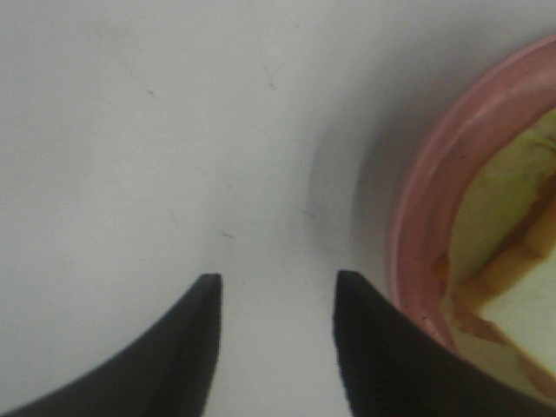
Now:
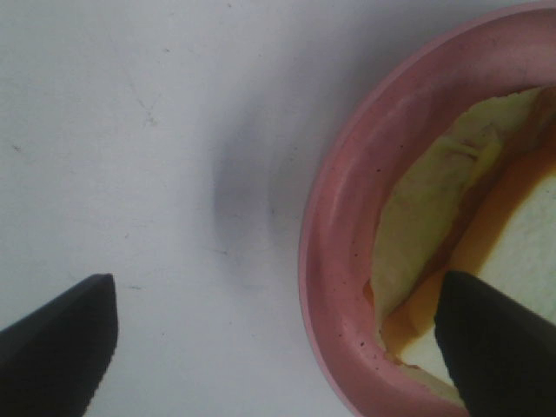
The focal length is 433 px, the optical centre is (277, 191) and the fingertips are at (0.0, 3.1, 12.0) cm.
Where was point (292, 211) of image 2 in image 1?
[378, 185]
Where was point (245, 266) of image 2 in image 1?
[327, 230]
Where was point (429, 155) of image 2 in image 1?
[514, 146]
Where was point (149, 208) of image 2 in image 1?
[255, 165]
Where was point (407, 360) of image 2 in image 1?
[484, 316]
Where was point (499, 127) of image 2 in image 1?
out of view
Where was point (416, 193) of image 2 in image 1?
[499, 177]
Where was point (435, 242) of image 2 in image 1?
[512, 222]
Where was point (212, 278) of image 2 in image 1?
[297, 238]
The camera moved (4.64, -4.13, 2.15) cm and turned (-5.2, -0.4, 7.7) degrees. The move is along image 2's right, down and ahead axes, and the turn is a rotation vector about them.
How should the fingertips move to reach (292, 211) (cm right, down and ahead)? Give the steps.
Same point in image 1: (378, 185)
Lens distortion: small
Corrected for the turn = (378, 185) rotated by (5.2, 0.4, -7.7) degrees = (378, 132)
Parallax in x = 378 - 292 = 86 px
Pixels from centre = 378 - 277 = 101 px
Depth = (focal length * move right - pixels from centre * move ahead) / parallax = (433 * 4.64 - 101 * 2.15) / 86 = (2009.12 - 217.15) / 86 = 1791.97 / 86 = 20.8 cm
Right of the camera = (x - centre x) * depth / focal length = (292 - 277) * 20.8 / 433 = 0.7 cm
Down from the camera = (y - centre y) * depth / focal length = (211 - 191) * 20.8 / 433 = 1.0 cm
From the fingertips = (right, down, depth) - fingertips = (0.7, 1.0, 20.8) - (0.0, 3.1, 12.0) = (0.7, -2.1, 8.8) cm
If I closed now, would that point be between the fingertips? no
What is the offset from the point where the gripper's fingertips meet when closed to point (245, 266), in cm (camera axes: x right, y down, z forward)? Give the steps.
Same point in image 1: (327, 230)
Lens distortion: small
Corrected for the turn = (327, 230) rotated by (5.2, 0.4, -7.7) degrees = (332, 184)
Parallax in x = 332 - 245 = 87 px
Pixels from centre = 332 - 277 = 55 px
Depth = (focal length * move right - pixels from centre * move ahead) / parallax = (433 * 4.64 - 55 * 2.15) / 87 = (2009.12 - 118.25) / 87 = 1890.87 / 87 = 21.7 cm
Right of the camera = (x - centre x) * depth / focal length = (245 - 277) * 21.7 / 433 = -1.6 cm
Down from the camera = (y - centre y) * depth / focal length = (266 - 191) * 21.7 / 433 = 3.8 cm
From the fingertips = (right, down, depth) - fingertips = (-1.6, 3.8, 21.7) - (0.0, 3.1, 12.0) = (-1.6, 0.7, 9.7) cm
If I closed now, would that point be between the fingertips? no
